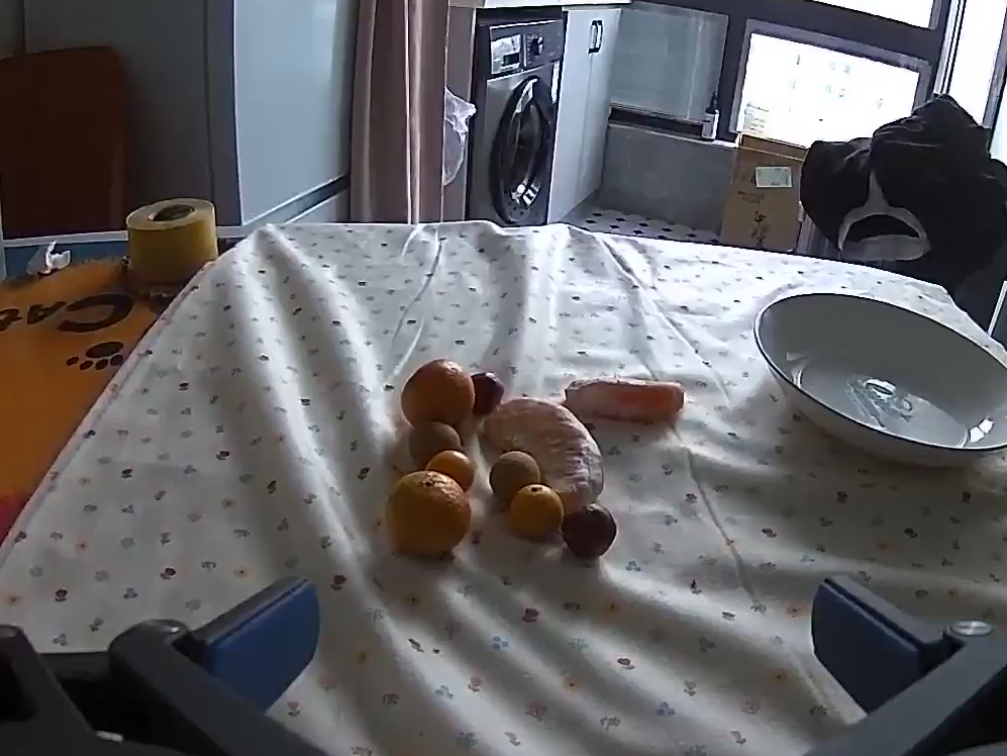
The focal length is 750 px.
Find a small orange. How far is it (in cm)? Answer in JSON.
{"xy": [427, 506], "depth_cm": 33.5}
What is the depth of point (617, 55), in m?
2.873
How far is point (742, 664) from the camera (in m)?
0.307
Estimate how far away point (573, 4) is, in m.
2.140
